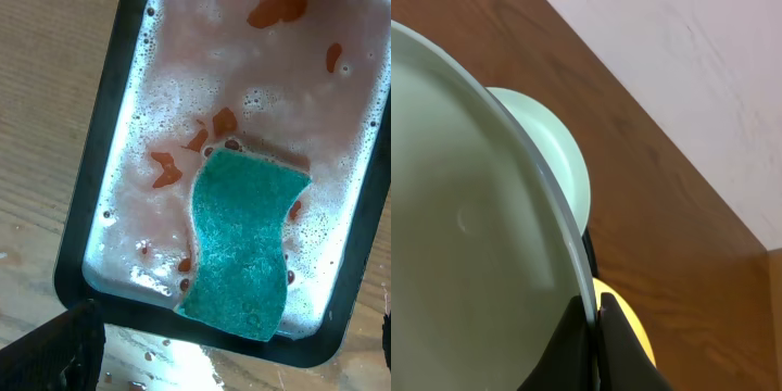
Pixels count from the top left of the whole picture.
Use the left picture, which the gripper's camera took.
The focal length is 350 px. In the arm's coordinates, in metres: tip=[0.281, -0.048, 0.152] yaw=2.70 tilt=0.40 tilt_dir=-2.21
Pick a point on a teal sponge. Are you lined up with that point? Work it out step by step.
Teal sponge: pixel (242, 244)
Where the gripper would land: (226, 234)
Gap right in the image ≈ 0.010 m
Gap up in the image ≈ -0.006 m
Image right, in the arm's axes = (cos(yaw), sin(yaw)) = (cos(2.70), sin(2.70)) = (-0.904, 0.427)
Image up, in the arm's axes = (-sin(yaw), cos(yaw)) = (-0.427, -0.904)
Move = gap right · image right + gap up · image up = 0.010 · (-0.904, 0.427) + (-0.006) · (-0.427, -0.904) = (-0.006, 0.010) m
Target = tip + move = (0.281, -0.048) + (-0.006, 0.010) = (0.275, -0.038) m
Distance to move = √((-0.006)² + 0.010²) = 0.012 m
Lined up (within 0.02 m)? 0.012 < 0.02, so yes
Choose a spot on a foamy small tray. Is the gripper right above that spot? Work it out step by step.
Foamy small tray: pixel (376, 206)
Where the gripper would land: (226, 234)
Gap right in the image ≈ 0.102 m
Gap up in the image ≈ 0.018 m
Image right, in the arm's axes = (cos(yaw), sin(yaw)) = (cos(2.70), sin(2.70)) = (-0.904, 0.427)
Image up, in the arm's axes = (-sin(yaw), cos(yaw)) = (-0.427, -0.904)
Move = gap right · image right + gap up · image up = 0.102 · (-0.904, 0.427) + 0.018 · (-0.427, -0.904) = (-0.100, 0.027) m
Target = tip + move = (0.281, -0.048) + (-0.100, 0.027) = (0.181, -0.021) m
Distance to move = √((-0.100)² + 0.027²) = 0.104 m
Lined up (within 0.02 m)? 0.104 ≥ 0.02, so no
